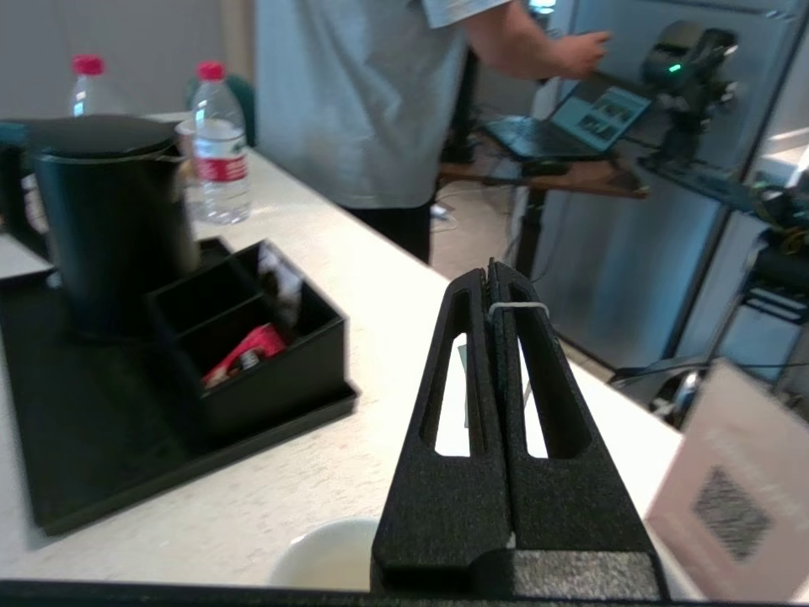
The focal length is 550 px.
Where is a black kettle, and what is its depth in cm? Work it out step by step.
Location: (121, 247)
Opposite edges: (78, 117), (115, 338)
Span in pixels = √((115 − 78)² + (338 − 117)²) = 224 px
Physical span ≈ 21.1 cm
Depth = focal length × physical span / span in pixels = 550 × 21.1 / 224 = 51.8 cm
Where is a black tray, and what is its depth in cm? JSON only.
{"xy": [114, 443], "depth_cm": 43.1}
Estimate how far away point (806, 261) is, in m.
1.094
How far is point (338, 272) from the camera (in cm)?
69.3
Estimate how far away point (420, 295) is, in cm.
66.5
